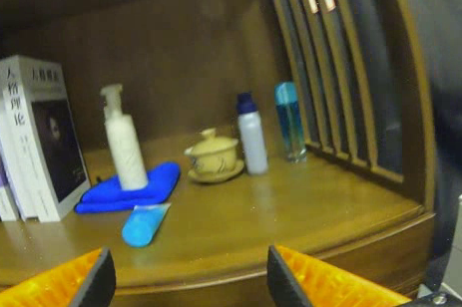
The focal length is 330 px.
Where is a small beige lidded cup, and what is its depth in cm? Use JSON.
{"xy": [214, 153], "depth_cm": 45.5}
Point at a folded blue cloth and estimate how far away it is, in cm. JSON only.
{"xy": [121, 199], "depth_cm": 43.2}
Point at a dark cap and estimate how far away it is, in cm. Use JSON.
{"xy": [246, 104], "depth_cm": 46.4}
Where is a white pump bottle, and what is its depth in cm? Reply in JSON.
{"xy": [125, 142], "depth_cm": 47.0}
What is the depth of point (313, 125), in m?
0.49
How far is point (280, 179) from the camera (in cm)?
42.0
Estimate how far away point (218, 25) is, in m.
0.57
